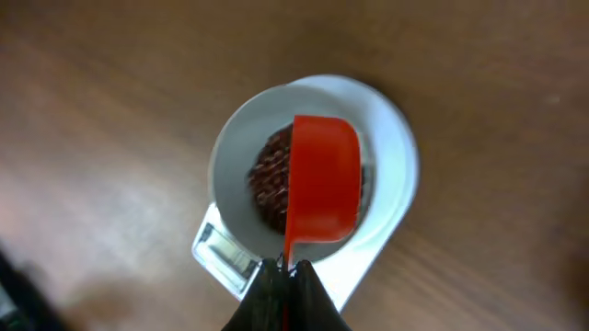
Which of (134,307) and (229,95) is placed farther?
(134,307)

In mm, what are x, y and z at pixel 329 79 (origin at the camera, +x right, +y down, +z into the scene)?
(30, -69, 239)

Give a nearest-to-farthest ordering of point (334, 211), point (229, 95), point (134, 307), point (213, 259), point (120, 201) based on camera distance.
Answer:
point (334, 211)
point (213, 259)
point (229, 95)
point (134, 307)
point (120, 201)

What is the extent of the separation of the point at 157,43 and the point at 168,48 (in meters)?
0.022

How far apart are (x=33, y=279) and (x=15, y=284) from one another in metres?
0.034

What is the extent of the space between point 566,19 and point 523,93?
5.8 cm

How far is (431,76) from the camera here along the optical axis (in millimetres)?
247

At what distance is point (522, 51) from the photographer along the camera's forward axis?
0.732 ft

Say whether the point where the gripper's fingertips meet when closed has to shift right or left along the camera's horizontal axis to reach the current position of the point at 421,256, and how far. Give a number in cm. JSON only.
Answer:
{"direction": "right", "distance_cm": 10.4}

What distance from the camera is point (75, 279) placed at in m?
0.399

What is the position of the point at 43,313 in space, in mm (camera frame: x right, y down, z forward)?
(-349, 209, 416)

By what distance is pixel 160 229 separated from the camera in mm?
347

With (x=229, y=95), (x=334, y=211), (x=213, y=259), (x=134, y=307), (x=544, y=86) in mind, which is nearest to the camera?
(x=334, y=211)

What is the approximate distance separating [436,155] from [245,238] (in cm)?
16.3

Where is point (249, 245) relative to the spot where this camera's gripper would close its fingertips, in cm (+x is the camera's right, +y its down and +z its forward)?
(-2.9, 2.1, 11.2)

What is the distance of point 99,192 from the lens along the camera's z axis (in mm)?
395

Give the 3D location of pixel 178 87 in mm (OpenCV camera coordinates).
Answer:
(-136, -93, 355)

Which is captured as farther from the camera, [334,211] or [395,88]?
[395,88]

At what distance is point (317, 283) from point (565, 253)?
0.224 m

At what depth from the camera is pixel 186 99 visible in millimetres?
349

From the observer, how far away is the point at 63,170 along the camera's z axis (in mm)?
429

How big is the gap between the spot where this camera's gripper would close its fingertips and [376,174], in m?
0.141

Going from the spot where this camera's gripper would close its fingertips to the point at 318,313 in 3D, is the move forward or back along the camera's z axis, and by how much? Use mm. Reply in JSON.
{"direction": "back", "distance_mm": 34}

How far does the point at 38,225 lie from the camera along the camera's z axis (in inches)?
17.40

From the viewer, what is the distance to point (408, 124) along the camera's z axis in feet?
0.822

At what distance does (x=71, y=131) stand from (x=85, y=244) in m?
0.165

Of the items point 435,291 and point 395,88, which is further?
point 395,88
